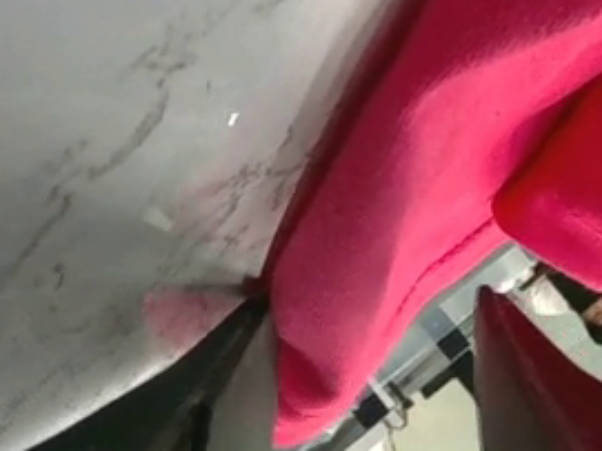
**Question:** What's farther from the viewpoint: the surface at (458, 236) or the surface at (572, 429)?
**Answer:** the surface at (458, 236)

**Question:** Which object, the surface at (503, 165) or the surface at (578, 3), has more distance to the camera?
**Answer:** the surface at (503, 165)

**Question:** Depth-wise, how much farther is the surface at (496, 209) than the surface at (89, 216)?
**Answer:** around 0.095 m

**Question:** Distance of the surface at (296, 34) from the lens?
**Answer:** around 0.074 m

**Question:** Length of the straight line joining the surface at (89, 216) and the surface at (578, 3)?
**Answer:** around 0.048 m

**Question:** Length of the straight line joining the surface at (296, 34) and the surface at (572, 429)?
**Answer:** around 0.047 m

